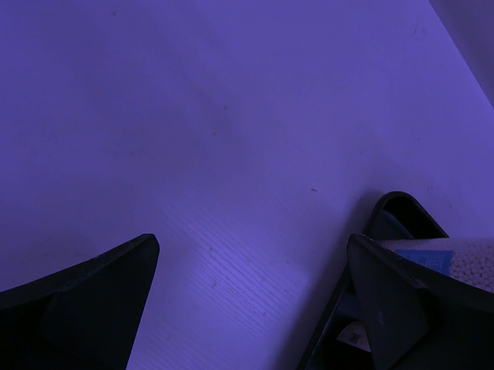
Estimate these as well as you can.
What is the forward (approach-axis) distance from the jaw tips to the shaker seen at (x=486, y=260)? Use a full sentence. The axial distance from the jaws to the shaker seen at (x=486, y=260) is 2.2 cm.
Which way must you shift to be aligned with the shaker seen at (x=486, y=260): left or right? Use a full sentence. The side of the gripper that the shaker seen at (x=486, y=260) is on is the right.
